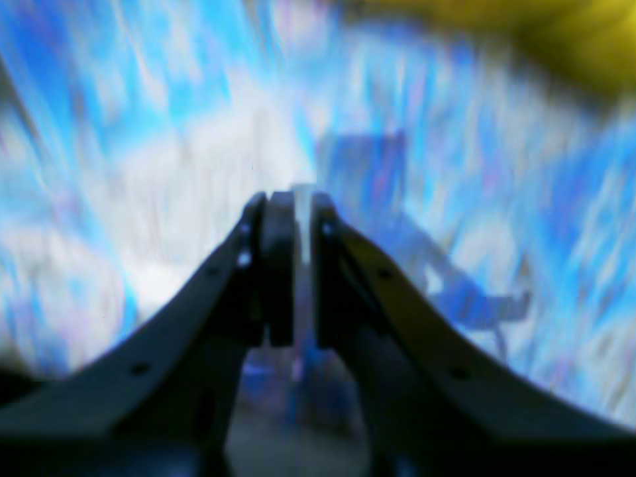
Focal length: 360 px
> Hey, which is nearer the camera, the spot at pixel x=163, y=348 or the spot at pixel x=508, y=160? Format: JSON
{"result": "spot at pixel x=163, y=348"}
> Between the spot at pixel x=27, y=423 and the spot at pixel x=508, y=160, how far is it (centimetres)? Round it. Format: JSON
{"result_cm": 20}
> How far does the spot at pixel x=596, y=99 lie from the point of view of this shot (centimetres)? Round it. Format: JSON
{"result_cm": 19}
> What distance separates the spot at pixel x=27, y=423 from the camera (centimetres)? Round it. Format: JSON
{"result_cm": 4}
> How far is the spot at pixel x=120, y=356 from the spot at pixel x=405, y=365 (centimetres)? Round it. Format: JSON
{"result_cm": 5}
> What depth does the camera see the spot at pixel x=442, y=385 at (centimetres)? Round it. Format: JSON
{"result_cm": 5}
> Depth estimate for the spot at pixel x=120, y=356, please. (Unit: centimetres) Round it. Format: JSON
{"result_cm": 6}
> Looking at this photo, what's the depth of the spot at pixel x=405, y=365 (centimetres)? Round it. Format: JSON
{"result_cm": 6}
